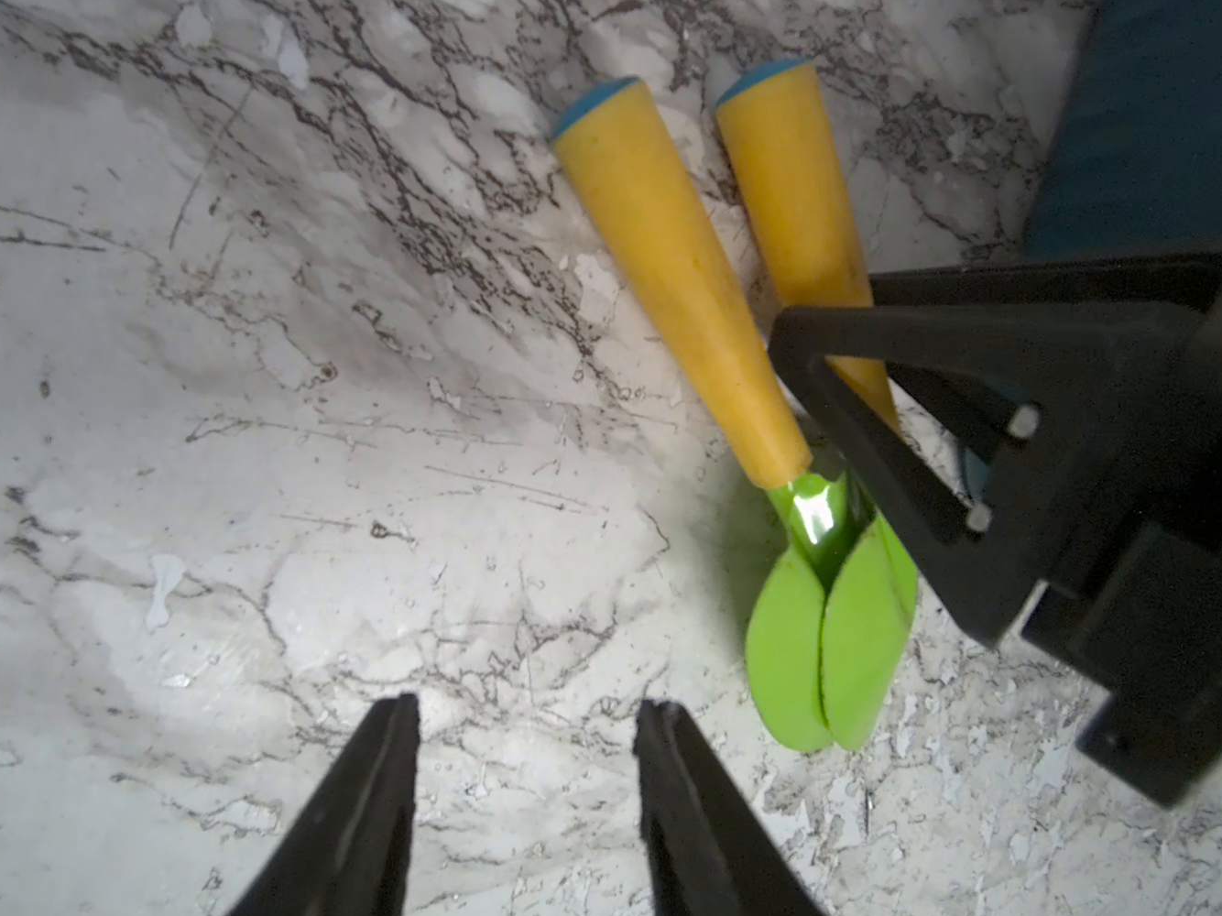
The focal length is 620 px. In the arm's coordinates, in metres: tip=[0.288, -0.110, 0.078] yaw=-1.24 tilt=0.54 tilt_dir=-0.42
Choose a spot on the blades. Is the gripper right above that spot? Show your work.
Blades: at (827, 649)
Spot straight below the gripper: (423, 571)
Error right in the image: about 0.107 m
Error up in the image: about -0.026 m
Image right, in the arm's axes = (cos(yaw), sin(yaw)) = (cos(-1.24), sin(-1.24)) = (0.325, -0.946)
Image up, in the arm's axes = (-sin(yaw), cos(yaw)) = (0.946, 0.325)
Move = error right * image right + error up * image up = 0.107 * (0.325, -0.946) + (-0.026) * (0.946, 0.325) = (0.010, -0.110) m
Goal = tip + move = (0.288, -0.110) + (0.010, -0.110) = (0.298, -0.220) m
Length of the move = sqrt(0.010^2 + (-0.110)^2) = 0.110 m
Lined up (within 0.02 m)? 0.110 >= 0.02, so no
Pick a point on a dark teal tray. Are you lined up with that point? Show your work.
Dark teal tray: at (1179, 108)
Spot straight below the gripper: (423, 571)
Error right in the image: about 0.216 m
Error up in the image: about 0.119 m
Image right, in the arm's axes = (cos(yaw), sin(yaw)) = (cos(-1.24), sin(-1.24)) = (0.325, -0.946)
Image up, in the arm's axes = (-sin(yaw), cos(yaw)) = (0.946, 0.325)
Move = error right * image right + error up * image up = 0.216 * (0.325, -0.946) + 0.119 * (0.946, 0.325) = (0.183, -0.166) m
Goal = tip + move = (0.288, -0.110) + (0.183, -0.166) = (0.471, -0.276) m
Length of the move = sqrt(0.183^2 + (-0.166)^2) = 0.247 m
Lined up (within 0.02 m)? 0.247 >= 0.02, so no
